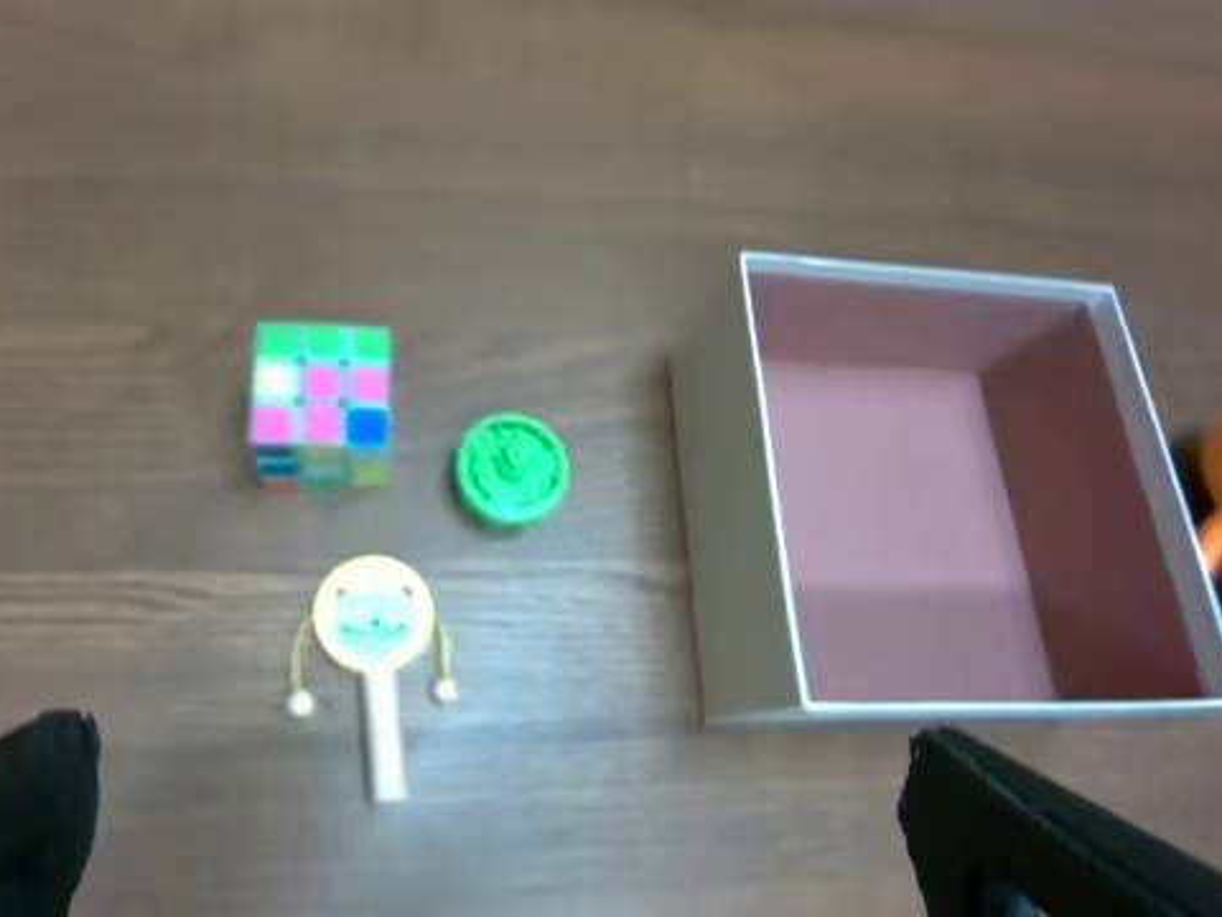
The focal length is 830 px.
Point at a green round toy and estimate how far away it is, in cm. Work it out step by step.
Location: (510, 457)
Endpoints: (512, 413), (512, 526)
Size in the image = 526 - 413 = 113 px
True size ≈ 5.3 cm
Distance = focal length * true size / size in the image = 830 * 5.3 / 113 = 38.9 cm
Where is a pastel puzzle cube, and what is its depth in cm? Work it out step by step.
Location: (324, 365)
Endpoints: (319, 324), (319, 490)
Size in the image = 490 - 324 = 166 px
True size ≈ 7.5 cm
Distance = focal length * true size / size in the image = 830 * 7.5 / 166 = 37.5 cm
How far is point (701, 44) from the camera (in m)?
0.525
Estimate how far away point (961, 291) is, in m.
0.385
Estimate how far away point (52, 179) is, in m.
0.417
